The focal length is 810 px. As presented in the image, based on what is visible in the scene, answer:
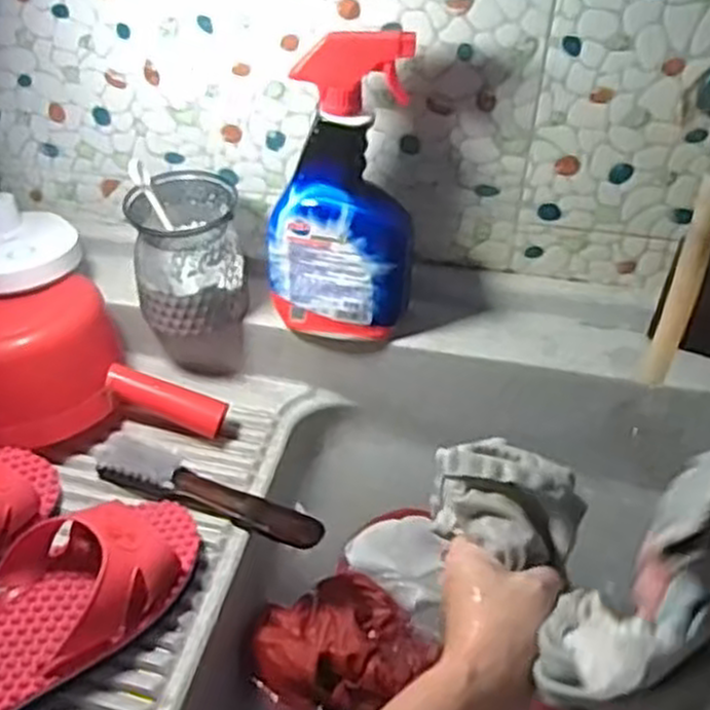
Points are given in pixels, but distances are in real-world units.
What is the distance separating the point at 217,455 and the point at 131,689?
0.753ft

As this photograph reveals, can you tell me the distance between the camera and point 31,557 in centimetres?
59.0

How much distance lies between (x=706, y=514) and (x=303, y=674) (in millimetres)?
366

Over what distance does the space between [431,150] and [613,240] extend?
0.184 meters

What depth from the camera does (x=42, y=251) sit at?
2.460 ft

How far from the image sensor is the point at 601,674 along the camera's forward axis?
391 mm

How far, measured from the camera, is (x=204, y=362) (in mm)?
811

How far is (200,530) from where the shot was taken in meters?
0.662

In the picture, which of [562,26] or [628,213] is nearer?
[562,26]

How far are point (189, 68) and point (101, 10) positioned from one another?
91mm

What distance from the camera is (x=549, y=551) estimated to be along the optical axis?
1.833ft

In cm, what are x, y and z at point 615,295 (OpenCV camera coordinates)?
(23.9, -5.7, 77.8)

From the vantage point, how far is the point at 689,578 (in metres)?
0.399

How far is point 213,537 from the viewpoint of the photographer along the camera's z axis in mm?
660

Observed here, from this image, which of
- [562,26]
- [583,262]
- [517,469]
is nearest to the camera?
[517,469]

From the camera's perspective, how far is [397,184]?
0.745 meters

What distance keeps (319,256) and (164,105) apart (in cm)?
20.8

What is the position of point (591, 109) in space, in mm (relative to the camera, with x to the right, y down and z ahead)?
(188, -199, 664)

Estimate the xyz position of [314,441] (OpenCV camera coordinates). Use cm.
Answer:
(-4.1, 8.3, 79.8)

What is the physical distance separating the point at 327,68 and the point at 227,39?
12.2cm

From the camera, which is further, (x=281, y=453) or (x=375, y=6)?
(x=281, y=453)

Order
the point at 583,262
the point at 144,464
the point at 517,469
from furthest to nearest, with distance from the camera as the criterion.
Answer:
1. the point at 583,262
2. the point at 144,464
3. the point at 517,469

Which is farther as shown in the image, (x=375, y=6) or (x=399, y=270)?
(x=399, y=270)
